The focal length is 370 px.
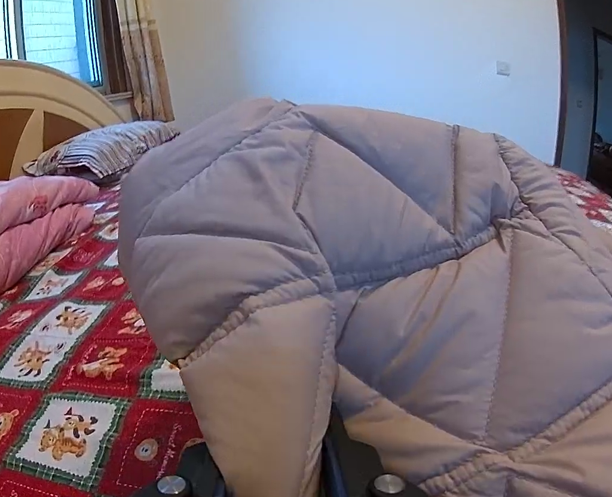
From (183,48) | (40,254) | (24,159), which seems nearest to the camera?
(40,254)

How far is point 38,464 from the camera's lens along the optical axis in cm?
18.3

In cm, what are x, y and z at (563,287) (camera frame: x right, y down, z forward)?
(9.7, 0.9, 11.4)

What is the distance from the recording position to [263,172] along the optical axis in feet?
0.410

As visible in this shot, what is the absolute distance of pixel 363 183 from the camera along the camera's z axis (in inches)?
5.22

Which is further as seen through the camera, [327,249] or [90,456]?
[90,456]

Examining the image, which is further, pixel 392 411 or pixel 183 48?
pixel 183 48

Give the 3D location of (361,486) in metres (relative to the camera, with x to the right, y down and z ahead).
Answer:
(0.014, 0.054, 0.071)

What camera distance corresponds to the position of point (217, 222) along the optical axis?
0.383 ft

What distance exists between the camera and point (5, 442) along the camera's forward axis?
0.195 metres

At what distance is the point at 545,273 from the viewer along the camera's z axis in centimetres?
11.8

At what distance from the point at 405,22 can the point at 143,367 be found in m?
2.251

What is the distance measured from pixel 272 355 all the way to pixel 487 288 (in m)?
0.079

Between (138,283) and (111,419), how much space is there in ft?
0.642

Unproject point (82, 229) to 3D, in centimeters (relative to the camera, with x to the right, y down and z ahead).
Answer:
(-43.4, -5.6, 62.9)

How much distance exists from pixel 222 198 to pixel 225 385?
6.2cm

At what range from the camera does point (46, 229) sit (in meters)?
0.545

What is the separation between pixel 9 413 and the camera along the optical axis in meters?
0.229

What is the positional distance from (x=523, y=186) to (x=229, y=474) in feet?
0.518

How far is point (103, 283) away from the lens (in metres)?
0.453

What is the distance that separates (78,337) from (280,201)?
1.102 ft

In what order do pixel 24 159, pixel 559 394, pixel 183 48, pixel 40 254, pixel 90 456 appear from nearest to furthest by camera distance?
pixel 559 394 < pixel 90 456 < pixel 40 254 < pixel 24 159 < pixel 183 48

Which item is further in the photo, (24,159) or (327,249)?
(24,159)
